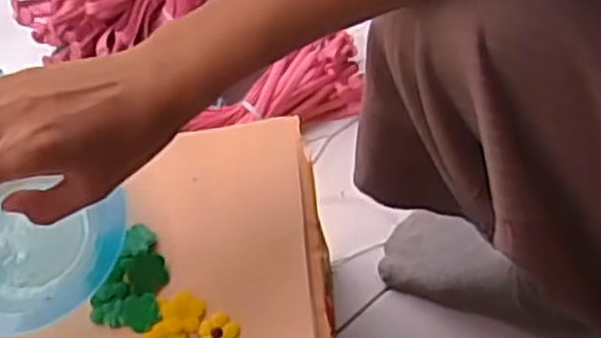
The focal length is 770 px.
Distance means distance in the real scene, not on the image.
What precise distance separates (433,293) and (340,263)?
0.090 m

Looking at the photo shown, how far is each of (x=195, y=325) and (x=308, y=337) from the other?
67mm

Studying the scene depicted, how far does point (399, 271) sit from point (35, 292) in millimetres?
331

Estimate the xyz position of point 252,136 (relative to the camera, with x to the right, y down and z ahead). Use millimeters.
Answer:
(-30, -20, 490)

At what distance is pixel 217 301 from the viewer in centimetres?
45.5

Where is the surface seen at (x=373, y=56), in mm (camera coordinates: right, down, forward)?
(45, -69, 475)

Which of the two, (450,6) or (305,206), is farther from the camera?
(305,206)

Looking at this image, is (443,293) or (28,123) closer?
(28,123)

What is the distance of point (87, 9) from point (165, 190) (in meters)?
0.292

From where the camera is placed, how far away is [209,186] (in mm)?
484

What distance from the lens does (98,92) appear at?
1.231 ft

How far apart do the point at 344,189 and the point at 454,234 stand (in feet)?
0.379

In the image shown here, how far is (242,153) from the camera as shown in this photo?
1.599ft

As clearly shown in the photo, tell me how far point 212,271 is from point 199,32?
153 millimetres

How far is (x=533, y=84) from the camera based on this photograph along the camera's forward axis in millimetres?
358

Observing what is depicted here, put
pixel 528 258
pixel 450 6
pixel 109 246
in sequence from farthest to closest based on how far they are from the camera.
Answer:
pixel 109 246 → pixel 528 258 → pixel 450 6

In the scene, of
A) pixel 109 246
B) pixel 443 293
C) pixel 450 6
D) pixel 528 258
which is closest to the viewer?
pixel 450 6

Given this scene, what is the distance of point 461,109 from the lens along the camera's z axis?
38.8cm

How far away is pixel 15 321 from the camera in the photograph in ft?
1.468

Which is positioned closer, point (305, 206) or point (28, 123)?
point (28, 123)

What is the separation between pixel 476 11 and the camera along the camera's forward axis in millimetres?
352

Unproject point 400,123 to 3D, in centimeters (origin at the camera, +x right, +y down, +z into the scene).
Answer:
(6.6, -3.0, 50.6)

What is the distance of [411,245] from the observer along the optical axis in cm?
69.0
